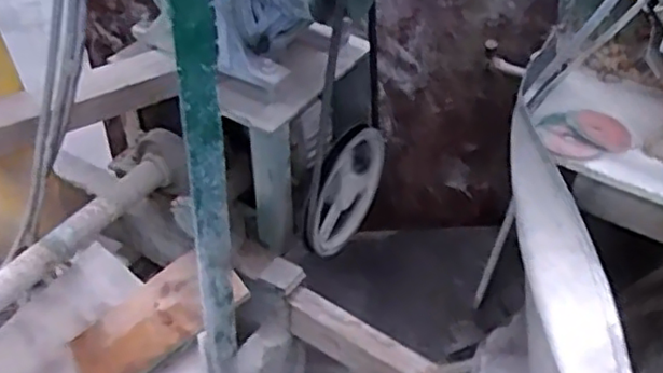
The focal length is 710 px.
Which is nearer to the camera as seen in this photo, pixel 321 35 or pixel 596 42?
pixel 596 42

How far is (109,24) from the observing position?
1.25 metres

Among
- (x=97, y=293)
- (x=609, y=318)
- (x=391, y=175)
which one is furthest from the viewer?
(x=391, y=175)

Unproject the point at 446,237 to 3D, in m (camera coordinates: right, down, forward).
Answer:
(0.275, 0.121, 1.690)

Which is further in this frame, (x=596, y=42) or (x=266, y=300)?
(x=266, y=300)

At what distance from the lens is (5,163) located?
0.91 meters

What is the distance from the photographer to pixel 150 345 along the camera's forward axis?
98.7 centimetres

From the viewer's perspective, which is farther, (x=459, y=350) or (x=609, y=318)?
(x=459, y=350)

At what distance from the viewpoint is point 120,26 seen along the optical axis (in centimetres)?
125.6

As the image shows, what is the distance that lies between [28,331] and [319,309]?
419 millimetres

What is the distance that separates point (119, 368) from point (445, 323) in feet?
2.94

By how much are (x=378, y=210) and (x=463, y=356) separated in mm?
411

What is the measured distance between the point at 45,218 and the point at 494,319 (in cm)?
96.7

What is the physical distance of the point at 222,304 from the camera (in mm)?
855

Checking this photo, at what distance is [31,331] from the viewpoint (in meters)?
1.04

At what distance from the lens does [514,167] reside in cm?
95.5

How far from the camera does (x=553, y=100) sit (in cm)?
114.2

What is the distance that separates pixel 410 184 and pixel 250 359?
0.75 m

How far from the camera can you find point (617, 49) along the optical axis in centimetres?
106.9

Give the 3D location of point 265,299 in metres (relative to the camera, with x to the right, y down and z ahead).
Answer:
(-0.096, 0.164, 1.051)

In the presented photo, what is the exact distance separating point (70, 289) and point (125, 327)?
13.6 centimetres

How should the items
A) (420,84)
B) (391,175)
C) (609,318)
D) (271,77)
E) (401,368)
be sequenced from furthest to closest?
1. (391,175)
2. (420,84)
3. (401,368)
4. (271,77)
5. (609,318)

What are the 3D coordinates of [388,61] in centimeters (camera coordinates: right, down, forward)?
(11.1, -24.3, 136.3)
